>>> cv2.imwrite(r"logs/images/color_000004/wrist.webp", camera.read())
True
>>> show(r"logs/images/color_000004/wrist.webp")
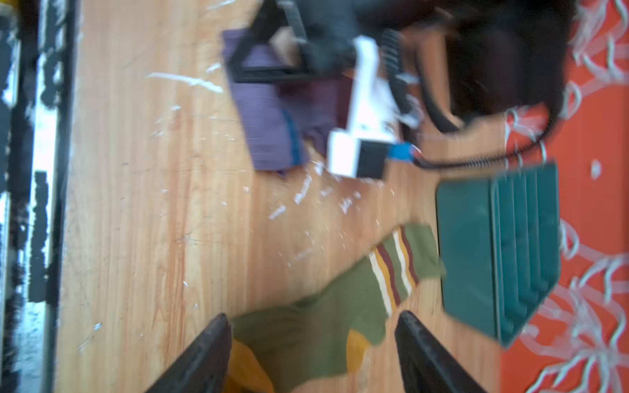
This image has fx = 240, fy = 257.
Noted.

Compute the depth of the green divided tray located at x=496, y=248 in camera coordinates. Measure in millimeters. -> 315 mm
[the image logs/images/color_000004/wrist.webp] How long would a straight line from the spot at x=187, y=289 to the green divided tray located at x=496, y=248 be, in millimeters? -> 365 mm
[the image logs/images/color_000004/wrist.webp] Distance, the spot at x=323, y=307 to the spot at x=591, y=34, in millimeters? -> 701 mm
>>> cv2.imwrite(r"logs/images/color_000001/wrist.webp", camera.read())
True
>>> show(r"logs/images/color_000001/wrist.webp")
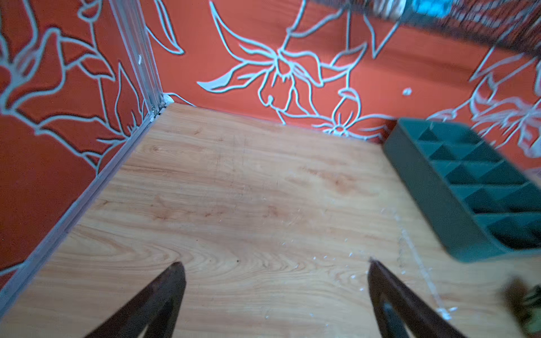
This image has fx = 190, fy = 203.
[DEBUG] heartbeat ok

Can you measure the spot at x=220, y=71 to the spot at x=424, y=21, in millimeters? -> 388 mm
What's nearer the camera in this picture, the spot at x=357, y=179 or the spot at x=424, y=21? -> the spot at x=424, y=21
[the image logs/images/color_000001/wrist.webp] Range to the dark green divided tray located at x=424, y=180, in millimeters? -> 390 mm
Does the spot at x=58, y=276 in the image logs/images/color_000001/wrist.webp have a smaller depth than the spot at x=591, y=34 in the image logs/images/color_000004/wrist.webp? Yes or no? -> yes
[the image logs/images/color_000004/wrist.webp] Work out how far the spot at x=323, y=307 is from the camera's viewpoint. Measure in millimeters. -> 243 mm
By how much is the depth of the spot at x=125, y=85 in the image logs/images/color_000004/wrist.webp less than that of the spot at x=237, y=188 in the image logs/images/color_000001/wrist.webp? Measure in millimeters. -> 201 mm
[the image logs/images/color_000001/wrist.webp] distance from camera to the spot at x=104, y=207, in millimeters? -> 300 mm
